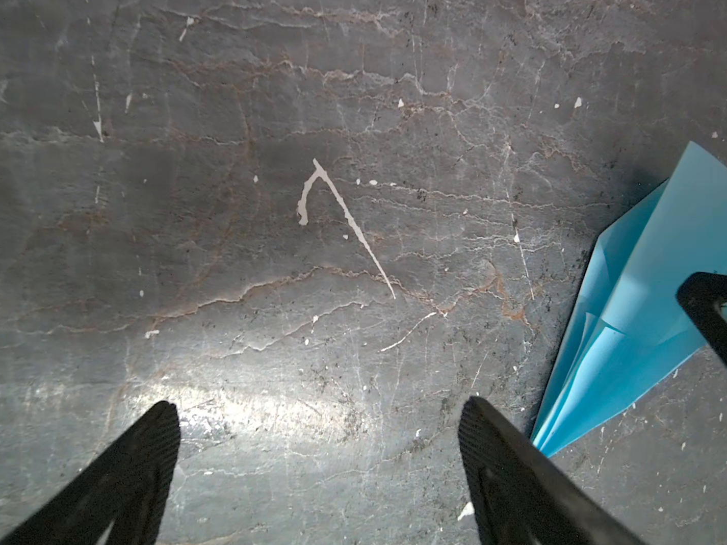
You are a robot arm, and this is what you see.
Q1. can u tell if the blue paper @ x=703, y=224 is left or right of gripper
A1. Pretty sure it's right.

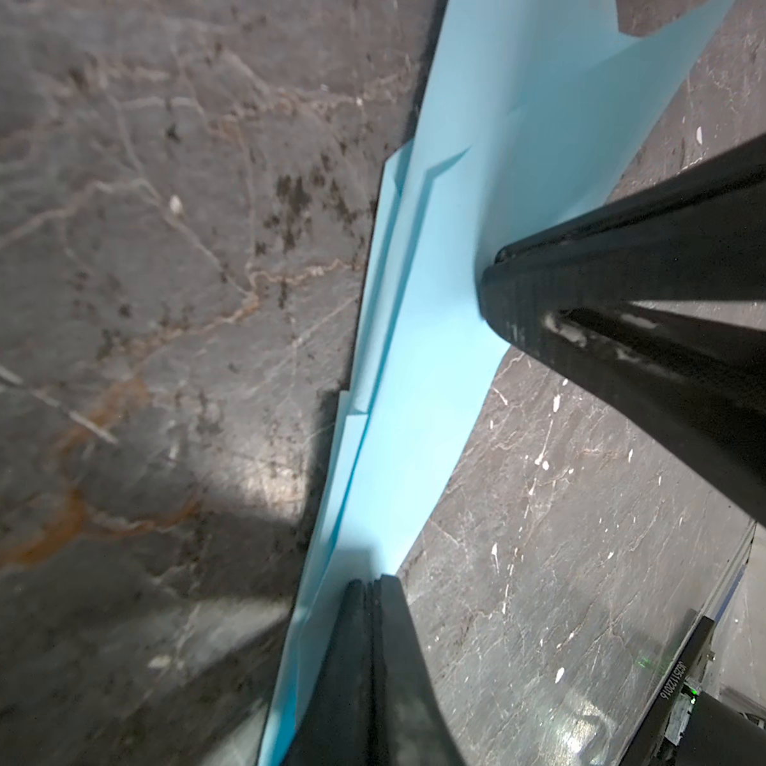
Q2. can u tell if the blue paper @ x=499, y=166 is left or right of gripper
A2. Pretty sure it's right.

